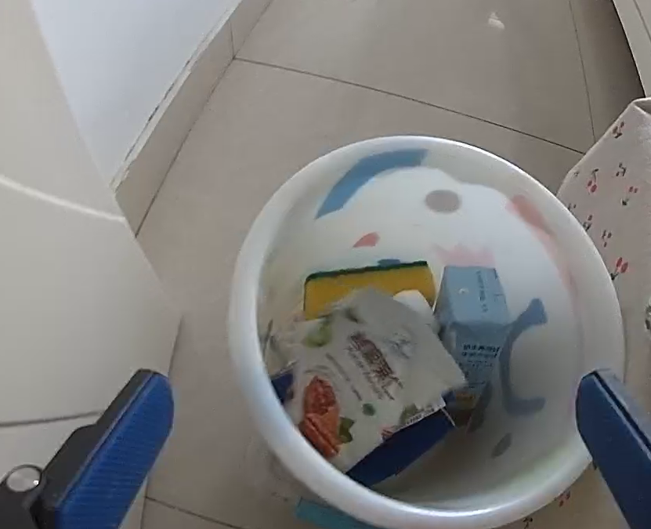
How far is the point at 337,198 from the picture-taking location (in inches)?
9.66

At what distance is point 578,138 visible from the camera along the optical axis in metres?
0.675

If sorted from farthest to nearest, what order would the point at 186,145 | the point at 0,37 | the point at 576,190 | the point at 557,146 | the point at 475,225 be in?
the point at 557,146
the point at 186,145
the point at 576,190
the point at 475,225
the point at 0,37

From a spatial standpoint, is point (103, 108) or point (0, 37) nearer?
point (0, 37)

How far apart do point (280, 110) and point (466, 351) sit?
0.473 metres

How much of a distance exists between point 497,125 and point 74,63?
1.880ft

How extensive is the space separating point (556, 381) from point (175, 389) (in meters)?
0.367

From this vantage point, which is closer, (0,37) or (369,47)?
(0,37)

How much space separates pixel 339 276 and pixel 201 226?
289 mm

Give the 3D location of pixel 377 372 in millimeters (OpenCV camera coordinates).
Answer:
(27, 58, 253)

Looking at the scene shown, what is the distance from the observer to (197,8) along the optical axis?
1.698 feet

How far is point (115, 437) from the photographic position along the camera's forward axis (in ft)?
0.272

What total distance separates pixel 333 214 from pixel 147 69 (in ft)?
1.096

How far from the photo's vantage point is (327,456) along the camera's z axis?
0.248 meters

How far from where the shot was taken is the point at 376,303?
0.264 m

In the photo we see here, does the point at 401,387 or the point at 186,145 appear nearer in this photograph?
the point at 401,387

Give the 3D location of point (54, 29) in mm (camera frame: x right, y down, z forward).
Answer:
(-211, -172, 292)

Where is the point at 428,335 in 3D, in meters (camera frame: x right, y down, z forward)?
(0.055, 0.038, 0.255)

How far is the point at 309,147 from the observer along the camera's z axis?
0.613 metres

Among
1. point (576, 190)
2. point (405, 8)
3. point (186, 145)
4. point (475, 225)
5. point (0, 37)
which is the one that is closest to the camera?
point (0, 37)

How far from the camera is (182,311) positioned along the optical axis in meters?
0.504

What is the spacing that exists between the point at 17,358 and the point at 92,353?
89 millimetres

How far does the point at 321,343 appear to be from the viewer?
263 millimetres
